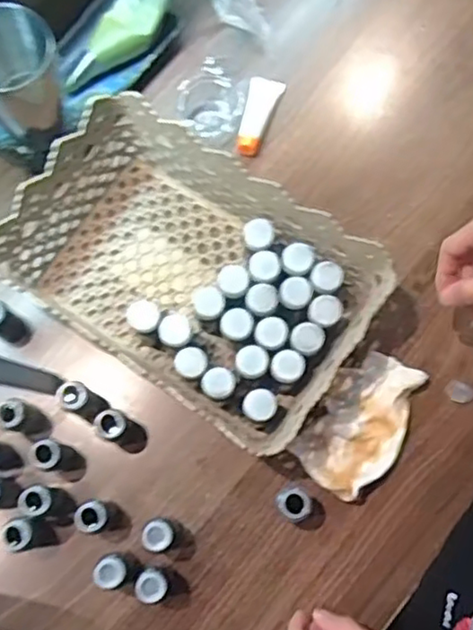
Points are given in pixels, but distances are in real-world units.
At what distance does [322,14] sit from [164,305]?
1.158 ft

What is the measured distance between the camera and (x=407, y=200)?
24.89 inches

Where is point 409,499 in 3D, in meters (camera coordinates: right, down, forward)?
(0.153, 0.163, 0.560)

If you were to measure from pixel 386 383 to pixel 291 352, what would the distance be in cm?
10.5

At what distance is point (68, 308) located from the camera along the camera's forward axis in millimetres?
610

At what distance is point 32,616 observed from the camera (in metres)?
0.542

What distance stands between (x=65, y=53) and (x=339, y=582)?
56.8cm

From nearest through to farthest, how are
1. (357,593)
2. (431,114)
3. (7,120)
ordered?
(357,593) → (7,120) → (431,114)

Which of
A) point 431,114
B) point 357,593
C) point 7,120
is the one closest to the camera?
point 357,593

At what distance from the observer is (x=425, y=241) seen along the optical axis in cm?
62.3

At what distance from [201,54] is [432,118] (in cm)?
24.0

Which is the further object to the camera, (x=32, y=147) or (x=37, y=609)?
(x=32, y=147)

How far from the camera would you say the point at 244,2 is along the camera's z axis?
66.4 centimetres

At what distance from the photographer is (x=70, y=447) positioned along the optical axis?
1.928ft

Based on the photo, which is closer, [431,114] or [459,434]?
[459,434]

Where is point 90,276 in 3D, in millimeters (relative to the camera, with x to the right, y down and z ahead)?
(-139, -36, 619)

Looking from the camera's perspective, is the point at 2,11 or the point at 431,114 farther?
the point at 431,114

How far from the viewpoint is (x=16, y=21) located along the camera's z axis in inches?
22.12

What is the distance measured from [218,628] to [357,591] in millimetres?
122

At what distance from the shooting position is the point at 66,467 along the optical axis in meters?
0.578

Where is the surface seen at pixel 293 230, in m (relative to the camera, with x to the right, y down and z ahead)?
(0.050, -0.074, 0.580)

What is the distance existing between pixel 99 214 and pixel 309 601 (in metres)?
0.406

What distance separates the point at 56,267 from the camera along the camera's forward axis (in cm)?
62.3
